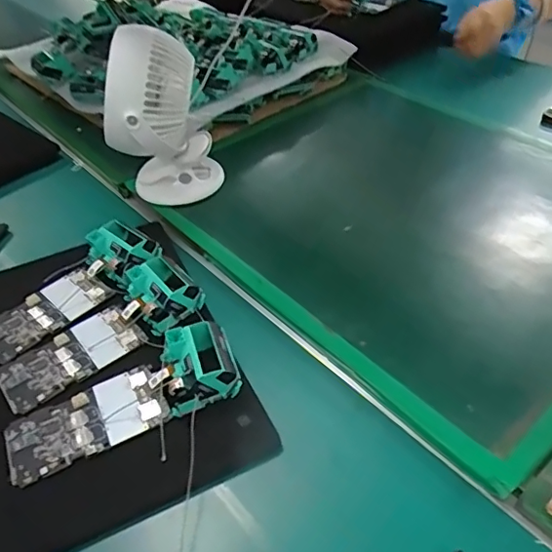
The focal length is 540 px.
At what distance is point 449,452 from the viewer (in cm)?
43.1

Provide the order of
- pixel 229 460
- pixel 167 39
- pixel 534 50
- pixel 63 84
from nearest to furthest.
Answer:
pixel 229 460, pixel 167 39, pixel 63 84, pixel 534 50

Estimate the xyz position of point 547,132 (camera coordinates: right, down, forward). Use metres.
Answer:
(0.398, -0.211, 0.797)

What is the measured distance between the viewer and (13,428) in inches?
17.93

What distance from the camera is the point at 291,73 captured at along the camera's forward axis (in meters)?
0.825

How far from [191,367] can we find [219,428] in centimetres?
5.7

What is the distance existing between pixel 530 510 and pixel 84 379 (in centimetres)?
37.6

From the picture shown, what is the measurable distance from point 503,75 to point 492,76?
0.023 metres

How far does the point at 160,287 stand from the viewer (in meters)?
0.521

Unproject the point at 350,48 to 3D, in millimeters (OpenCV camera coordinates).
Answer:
(117, -358, 856)

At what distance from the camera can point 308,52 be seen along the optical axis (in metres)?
0.847

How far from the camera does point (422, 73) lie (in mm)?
1077

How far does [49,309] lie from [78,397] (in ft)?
0.410

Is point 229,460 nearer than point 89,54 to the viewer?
Yes

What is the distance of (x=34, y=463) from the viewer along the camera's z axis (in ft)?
1.417

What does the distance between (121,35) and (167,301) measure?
26.7 cm

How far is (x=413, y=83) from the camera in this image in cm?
107.9

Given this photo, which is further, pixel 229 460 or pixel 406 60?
pixel 406 60

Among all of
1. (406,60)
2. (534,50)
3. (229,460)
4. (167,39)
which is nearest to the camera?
(229,460)

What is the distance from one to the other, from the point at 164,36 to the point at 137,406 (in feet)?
1.195

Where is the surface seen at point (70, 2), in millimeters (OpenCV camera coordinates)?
(-538, -717, 1428)

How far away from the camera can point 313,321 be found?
0.531 meters

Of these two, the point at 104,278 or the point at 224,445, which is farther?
the point at 104,278
